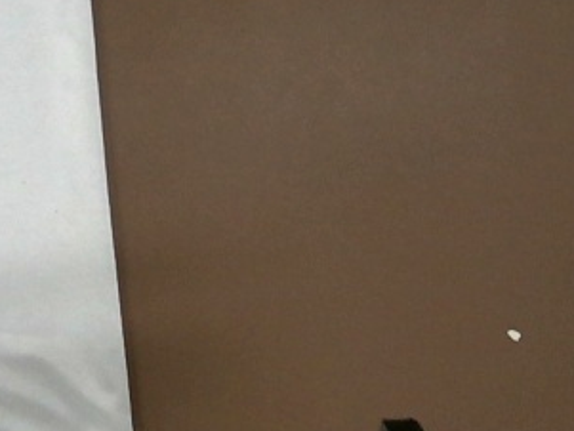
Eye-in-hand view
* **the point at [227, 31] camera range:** 0.557 m.
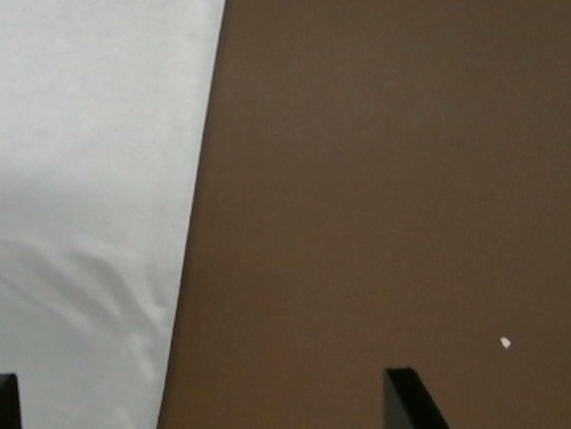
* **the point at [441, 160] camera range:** 0.561 m.
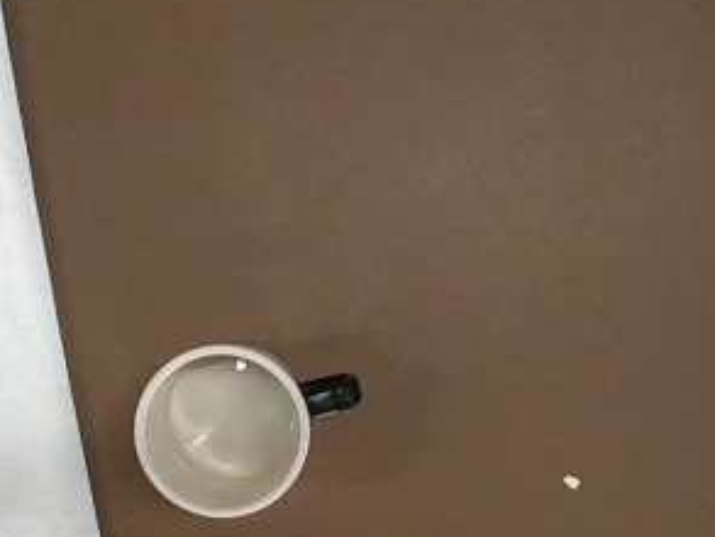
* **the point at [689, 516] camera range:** 0.598 m.
